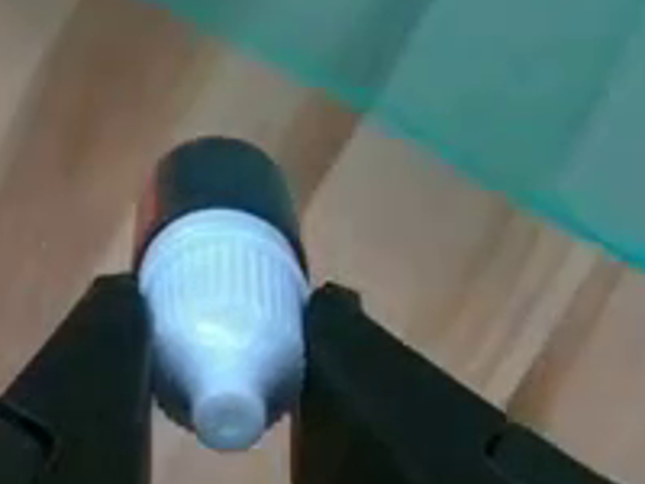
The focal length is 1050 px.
Question: In this image, is the small food coloring bottle @ (x=220, y=233) over 9.1 inches away from the camera?
Answer: no

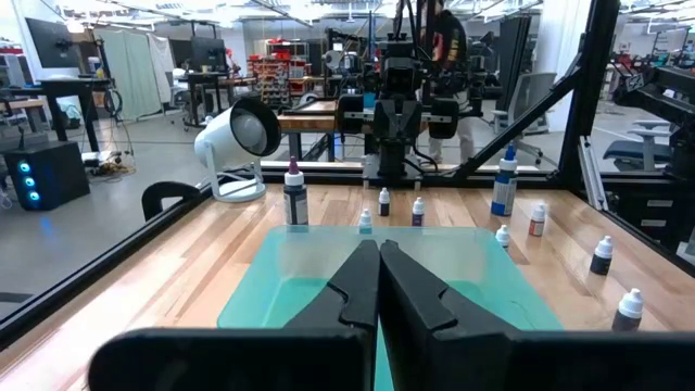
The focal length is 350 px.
Question: In this image, is point (x=83, y=206) over 250 inches away from the camera?
Answer: no

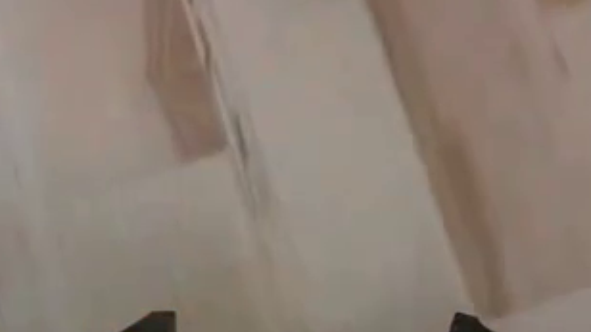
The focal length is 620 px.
Question: In this image, is point (x=388, y=139) over 11 inches away from the camera?
Answer: no

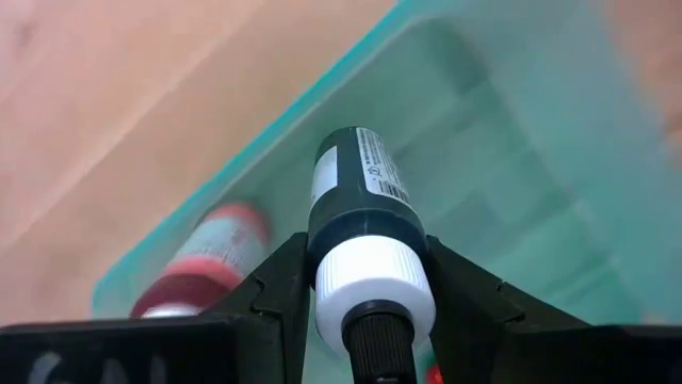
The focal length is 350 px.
Question: In this image, is the red-labelled bottle @ (x=208, y=261) over 2 inches away from the camera?
Answer: yes

